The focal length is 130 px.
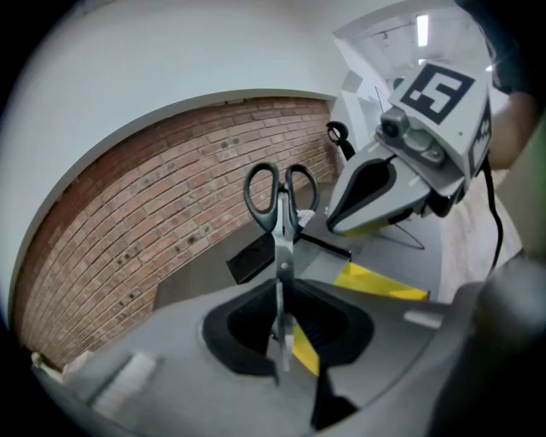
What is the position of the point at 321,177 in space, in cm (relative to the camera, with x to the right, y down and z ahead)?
(37.4, -35.0, 107.8)

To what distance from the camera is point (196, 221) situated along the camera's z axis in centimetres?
58.9

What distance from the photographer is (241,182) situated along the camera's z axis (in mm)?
696

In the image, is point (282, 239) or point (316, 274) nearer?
point (282, 239)

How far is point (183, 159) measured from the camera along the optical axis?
19.81 inches

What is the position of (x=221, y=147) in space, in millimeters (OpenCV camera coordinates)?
(-302, -366, 595)

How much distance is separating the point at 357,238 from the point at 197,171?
0.728 meters

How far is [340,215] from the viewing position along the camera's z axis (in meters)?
0.131

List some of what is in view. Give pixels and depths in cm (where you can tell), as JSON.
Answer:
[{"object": "brick wall", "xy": [153, 212]}, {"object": "handles", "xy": [275, 190], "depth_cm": 11.4}]

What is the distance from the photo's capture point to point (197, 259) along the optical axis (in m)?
0.579

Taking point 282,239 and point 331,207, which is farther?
point 331,207

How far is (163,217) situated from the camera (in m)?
0.490

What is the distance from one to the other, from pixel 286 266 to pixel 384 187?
0.119m

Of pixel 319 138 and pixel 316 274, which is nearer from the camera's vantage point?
pixel 316 274

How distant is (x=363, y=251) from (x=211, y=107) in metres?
0.909

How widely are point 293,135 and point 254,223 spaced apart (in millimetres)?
695

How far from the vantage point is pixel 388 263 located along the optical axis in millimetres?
239

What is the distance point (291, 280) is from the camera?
10.5 cm
